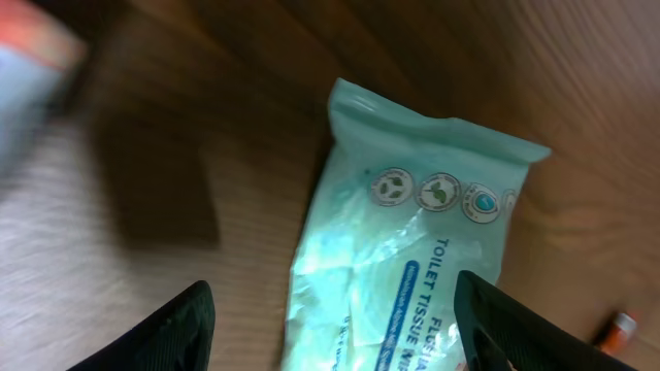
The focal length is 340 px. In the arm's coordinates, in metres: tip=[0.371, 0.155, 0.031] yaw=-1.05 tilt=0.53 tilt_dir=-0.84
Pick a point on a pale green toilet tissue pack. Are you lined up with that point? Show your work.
Pale green toilet tissue pack: pixel (413, 258)
Spot straight below the gripper: (274, 246)
Gap right in the image ≈ 0.041 m
Gap up in the image ≈ -0.001 m
Image right, in the arm's axes = (cos(yaw), sin(yaw)) = (cos(-1.05), sin(-1.05)) = (0.498, -0.867)
Image up, in the arm's axes = (-sin(yaw), cos(yaw)) = (0.867, 0.498)
Move = gap right × image right + gap up × image up = 0.041 × (0.498, -0.867) + (-0.001) × (0.867, 0.498) = (0.020, -0.036) m
New position = tip + move = (0.371, 0.155) + (0.020, -0.036) = (0.391, 0.119) m
Distance to move = √(0.020² + (-0.036)²) = 0.041 m
Lined up (within 0.02 m)? 0.041 ≥ 0.02, so no
